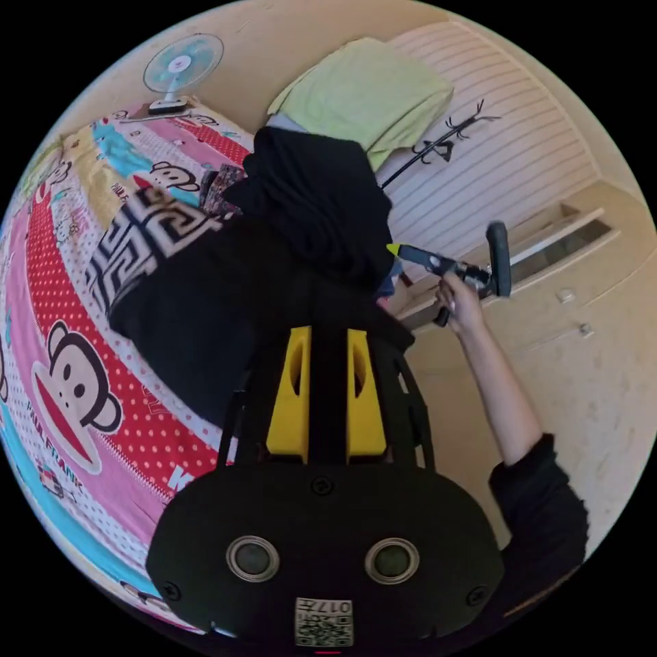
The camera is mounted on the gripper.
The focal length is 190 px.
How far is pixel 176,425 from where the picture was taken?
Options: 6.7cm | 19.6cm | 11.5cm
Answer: 19.6cm
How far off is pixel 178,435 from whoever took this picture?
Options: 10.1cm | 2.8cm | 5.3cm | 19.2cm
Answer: 19.2cm
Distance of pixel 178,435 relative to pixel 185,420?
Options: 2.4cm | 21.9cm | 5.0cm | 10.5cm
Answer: 2.4cm
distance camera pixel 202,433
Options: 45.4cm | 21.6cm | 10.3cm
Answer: 21.6cm
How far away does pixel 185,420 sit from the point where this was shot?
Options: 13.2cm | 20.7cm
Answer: 20.7cm
